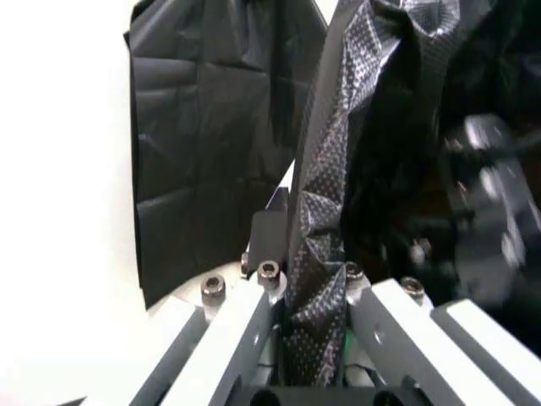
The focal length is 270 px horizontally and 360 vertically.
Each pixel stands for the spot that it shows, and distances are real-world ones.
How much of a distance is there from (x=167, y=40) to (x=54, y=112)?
0.464 feet

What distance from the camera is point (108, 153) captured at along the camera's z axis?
0.34 metres

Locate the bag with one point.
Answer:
(338, 153)

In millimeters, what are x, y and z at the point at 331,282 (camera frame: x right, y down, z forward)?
(20, 19, 87)

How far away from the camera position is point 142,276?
1.151 feet

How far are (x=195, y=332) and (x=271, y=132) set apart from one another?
0.35 metres

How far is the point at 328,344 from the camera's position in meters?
0.09

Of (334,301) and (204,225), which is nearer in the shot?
(334,301)

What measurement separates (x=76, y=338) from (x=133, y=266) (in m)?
0.11

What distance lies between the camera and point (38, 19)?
277mm

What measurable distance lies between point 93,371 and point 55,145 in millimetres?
264

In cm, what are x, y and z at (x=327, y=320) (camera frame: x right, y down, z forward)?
(1.8, 2.7, 8.5)

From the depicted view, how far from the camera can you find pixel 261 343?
83 mm

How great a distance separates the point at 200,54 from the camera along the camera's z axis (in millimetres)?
330

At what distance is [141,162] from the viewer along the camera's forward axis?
1.023 feet

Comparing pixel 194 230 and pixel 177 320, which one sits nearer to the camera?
pixel 177 320

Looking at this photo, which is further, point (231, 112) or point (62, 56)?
point (231, 112)

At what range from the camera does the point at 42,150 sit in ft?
1.01
